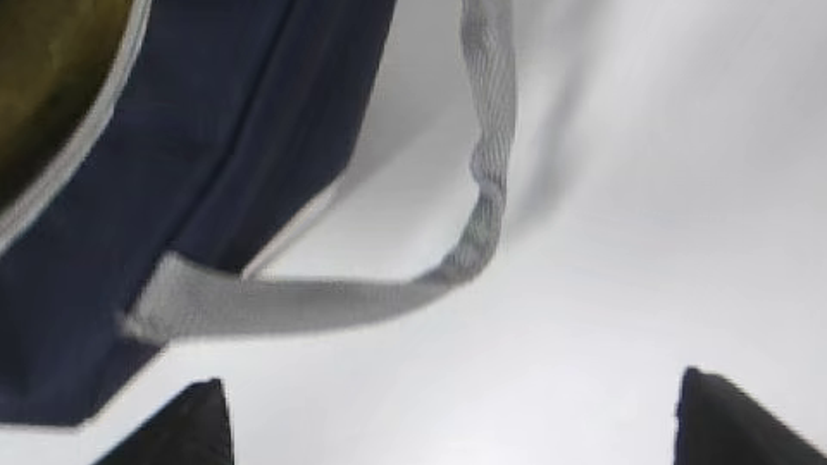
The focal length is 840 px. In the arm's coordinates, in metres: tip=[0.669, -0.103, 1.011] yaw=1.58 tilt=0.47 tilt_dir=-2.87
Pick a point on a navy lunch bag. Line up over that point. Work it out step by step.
Navy lunch bag: at (50, 283)
Where the gripper would land: (510, 338)
Error right in the picture ≈ -0.092 m
Error up in the picture ≈ 0.022 m
Picture right, in the arm's axes = (cos(yaw), sin(yaw)) = (cos(1.58), sin(1.58)) = (-0.009, 1.000)
Picture up, in the arm's axes = (-sin(yaw), cos(yaw)) = (-1.000, -0.009)
Move = error right × picture right + error up × picture up = -0.092 × (-0.009, 1.000) + 0.022 × (-1.000, -0.009) = (-0.021, -0.092) m
New position = tip + move = (0.669, -0.103) + (-0.021, -0.092) = (0.648, -0.195) m
Length of the move = √((-0.021)² + (-0.092)²) = 0.094 m
Already lined up (within 0.02 m)? 0.094 ≥ 0.02, so no
